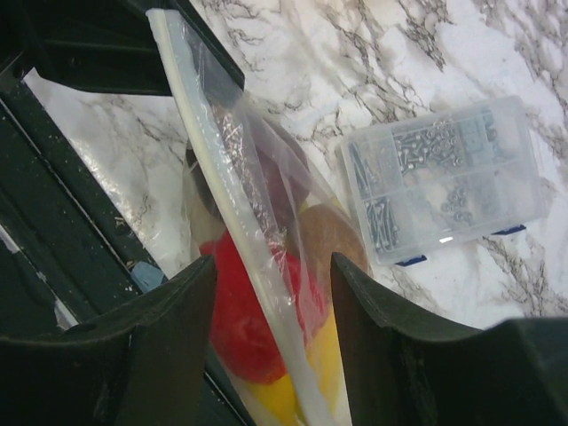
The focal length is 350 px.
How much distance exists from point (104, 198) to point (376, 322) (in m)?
0.33

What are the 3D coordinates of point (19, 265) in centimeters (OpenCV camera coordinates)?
(-25.1, 4.8, 32.4)

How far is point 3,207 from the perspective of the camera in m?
0.32

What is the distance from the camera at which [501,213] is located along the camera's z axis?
0.40m

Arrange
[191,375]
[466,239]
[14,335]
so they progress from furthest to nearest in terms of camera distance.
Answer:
1. [466,239]
2. [14,335]
3. [191,375]

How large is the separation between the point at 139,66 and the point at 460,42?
0.38m

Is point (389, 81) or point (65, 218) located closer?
point (65, 218)

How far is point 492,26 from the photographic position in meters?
0.40

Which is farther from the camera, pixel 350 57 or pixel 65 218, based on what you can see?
pixel 350 57

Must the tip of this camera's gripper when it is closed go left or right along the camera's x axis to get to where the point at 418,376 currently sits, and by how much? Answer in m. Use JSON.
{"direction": "right", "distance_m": 0.026}

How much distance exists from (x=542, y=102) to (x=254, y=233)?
445 mm

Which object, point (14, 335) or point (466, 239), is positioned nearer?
point (14, 335)

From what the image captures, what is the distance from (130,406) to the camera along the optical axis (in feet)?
0.23

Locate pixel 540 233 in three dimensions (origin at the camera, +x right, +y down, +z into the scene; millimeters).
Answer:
(307, 23, 415)

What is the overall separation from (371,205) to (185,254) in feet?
0.65

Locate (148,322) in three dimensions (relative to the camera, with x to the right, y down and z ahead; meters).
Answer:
(-0.031, 0.025, 0.079)

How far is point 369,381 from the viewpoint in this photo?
0.270 feet

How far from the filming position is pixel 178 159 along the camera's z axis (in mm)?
348

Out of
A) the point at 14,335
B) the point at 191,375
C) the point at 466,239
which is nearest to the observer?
the point at 191,375

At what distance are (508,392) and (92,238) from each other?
368 mm

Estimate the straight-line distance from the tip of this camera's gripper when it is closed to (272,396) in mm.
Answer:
101

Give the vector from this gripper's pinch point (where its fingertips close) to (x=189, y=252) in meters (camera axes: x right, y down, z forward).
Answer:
(-0.091, 0.018, 0.200)

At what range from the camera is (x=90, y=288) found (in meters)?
0.34

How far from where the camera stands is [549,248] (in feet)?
1.37

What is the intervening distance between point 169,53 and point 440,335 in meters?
0.14

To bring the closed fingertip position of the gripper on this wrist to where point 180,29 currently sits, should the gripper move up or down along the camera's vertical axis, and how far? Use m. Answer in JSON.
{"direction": "up", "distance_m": 0.094}

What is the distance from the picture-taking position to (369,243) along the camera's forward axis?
0.36 m
